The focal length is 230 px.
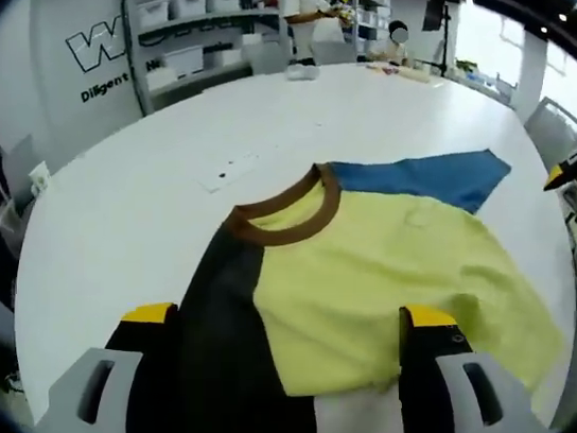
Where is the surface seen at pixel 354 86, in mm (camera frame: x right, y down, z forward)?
(240, -471, 696)

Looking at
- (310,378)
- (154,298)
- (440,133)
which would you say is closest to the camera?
(310,378)

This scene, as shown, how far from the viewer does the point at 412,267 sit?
187mm

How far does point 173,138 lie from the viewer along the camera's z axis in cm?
44.2

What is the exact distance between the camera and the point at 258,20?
1.954 meters

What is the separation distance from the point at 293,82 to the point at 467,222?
0.779 m

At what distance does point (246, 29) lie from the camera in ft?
6.539

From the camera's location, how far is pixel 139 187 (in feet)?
1.036

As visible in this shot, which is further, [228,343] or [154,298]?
[154,298]

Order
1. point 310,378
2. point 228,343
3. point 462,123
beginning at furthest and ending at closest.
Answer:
point 462,123, point 228,343, point 310,378

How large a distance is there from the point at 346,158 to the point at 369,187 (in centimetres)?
8.4

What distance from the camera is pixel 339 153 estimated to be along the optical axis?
0.346m

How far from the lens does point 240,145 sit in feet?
1.252

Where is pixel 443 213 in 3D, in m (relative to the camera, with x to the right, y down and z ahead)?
(0.193, -0.002, 0.232)

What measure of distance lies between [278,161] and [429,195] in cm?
22.5

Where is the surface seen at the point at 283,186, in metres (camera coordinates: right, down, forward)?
(-0.006, -0.039, 0.292)

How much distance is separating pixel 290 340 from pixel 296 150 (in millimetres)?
290

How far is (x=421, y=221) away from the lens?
0.228 m

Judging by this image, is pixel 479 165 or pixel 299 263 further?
pixel 479 165

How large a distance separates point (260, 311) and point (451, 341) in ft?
0.453

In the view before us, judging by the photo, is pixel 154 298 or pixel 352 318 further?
pixel 154 298

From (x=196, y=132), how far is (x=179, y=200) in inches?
9.56

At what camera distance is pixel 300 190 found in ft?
0.885
